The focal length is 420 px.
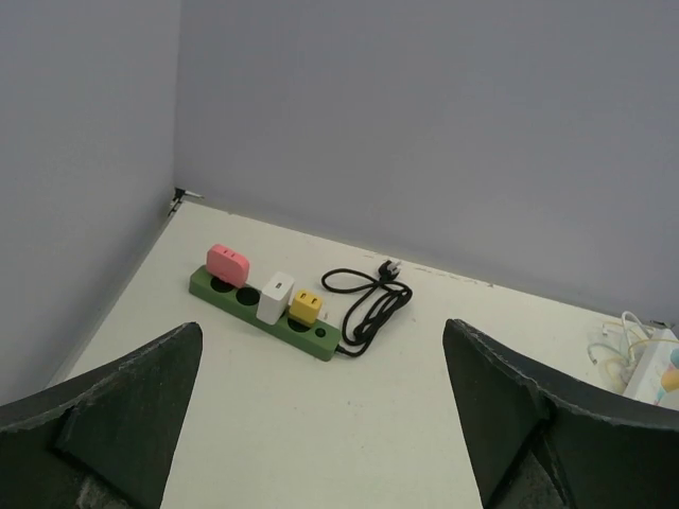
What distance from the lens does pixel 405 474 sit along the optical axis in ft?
1.739

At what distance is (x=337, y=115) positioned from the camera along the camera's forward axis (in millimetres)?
714

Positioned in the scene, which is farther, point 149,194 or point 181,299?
point 149,194

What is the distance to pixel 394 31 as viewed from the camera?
0.623m

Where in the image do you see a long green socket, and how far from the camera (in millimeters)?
(205,283), 631 millimeters

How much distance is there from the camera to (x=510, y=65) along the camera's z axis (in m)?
0.639

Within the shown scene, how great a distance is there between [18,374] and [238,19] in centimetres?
56.8

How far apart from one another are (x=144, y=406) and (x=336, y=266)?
0.684m

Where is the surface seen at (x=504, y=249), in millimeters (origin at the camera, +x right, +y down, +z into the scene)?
(334, -17, 871)

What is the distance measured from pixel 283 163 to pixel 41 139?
1.392ft

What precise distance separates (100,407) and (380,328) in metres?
0.633

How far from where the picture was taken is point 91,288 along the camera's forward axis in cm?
58.5

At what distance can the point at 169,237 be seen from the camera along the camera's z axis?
71.7 centimetres

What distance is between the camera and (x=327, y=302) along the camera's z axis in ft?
2.335

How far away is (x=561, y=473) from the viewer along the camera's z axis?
71 millimetres

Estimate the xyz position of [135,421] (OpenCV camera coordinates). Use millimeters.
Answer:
(-51, 39, 98)

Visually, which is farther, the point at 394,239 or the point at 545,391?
the point at 394,239

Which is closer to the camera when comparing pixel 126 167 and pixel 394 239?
pixel 126 167
